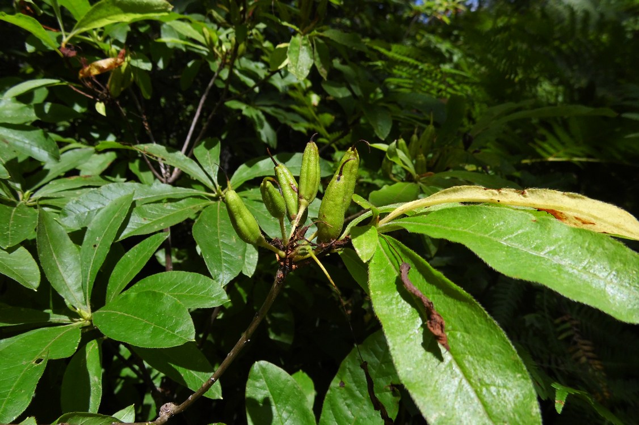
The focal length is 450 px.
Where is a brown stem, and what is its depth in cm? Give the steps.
Position in the image: (231, 356)
Edges: (160, 424), (288, 267)
Apparent size = √((288 - 160)² + (424 - 267)²) = 203 px
Real size ≈ 5.1 cm
Depth = focal length × real size / apparent size = 450 × 5.1 / 203 = 11.3 cm
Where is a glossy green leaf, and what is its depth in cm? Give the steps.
Position in the image: (113, 192)
Edges: (61, 212), (202, 192)
Apparent size = √((202 - 61)² + (212 - 192)²) = 142 px
Real size ≈ 5.9 cm
Depth = focal length × real size / apparent size = 450 × 5.9 / 142 = 18.7 cm
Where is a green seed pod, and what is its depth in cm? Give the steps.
Position in the image: (337, 198)
Edges: (323, 242), (354, 148)
Apparent size = √((354 - 323)² + (242 - 148)²) = 99 px
Real size ≈ 2.5 cm
Depth = focal length × real size / apparent size = 450 × 2.5 / 99 = 11.4 cm
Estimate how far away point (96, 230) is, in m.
0.17
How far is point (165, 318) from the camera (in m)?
0.14
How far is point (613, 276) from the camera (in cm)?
9.5
